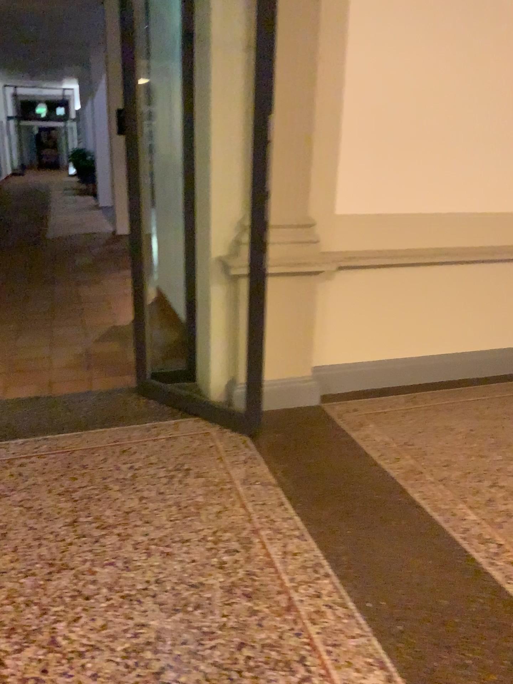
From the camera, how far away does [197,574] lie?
6.59ft

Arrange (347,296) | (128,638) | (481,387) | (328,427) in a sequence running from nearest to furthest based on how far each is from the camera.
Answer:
(128,638) < (328,427) < (347,296) < (481,387)

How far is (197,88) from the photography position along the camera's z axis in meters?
2.95

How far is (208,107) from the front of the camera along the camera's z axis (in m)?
2.94

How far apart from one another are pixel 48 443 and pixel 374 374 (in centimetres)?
201

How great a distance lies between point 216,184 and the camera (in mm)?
3012

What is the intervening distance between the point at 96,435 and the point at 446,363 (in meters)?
2.31

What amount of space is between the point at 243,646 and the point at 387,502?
981 mm

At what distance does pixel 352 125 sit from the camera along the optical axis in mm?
3174

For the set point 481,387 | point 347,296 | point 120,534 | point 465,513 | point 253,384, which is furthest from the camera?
point 481,387

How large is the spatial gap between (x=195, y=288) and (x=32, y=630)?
1.95 m

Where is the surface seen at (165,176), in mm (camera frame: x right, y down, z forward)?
(-755, -1330, 4805)

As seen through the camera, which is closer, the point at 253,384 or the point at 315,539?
the point at 315,539

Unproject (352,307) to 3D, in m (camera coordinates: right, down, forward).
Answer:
(0.60, -0.17, 3.55)

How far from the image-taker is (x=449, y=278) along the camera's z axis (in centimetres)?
371

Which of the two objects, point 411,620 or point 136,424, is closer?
point 411,620

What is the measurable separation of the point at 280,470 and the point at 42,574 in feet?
3.72

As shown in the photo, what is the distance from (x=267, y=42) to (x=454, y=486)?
2305 millimetres

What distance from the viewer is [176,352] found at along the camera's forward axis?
4.14 m

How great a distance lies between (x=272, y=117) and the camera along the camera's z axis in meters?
2.91

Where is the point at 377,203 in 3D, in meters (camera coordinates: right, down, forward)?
(0.72, -0.78, 3.38)

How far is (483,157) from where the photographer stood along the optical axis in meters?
3.52

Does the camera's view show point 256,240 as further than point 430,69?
No
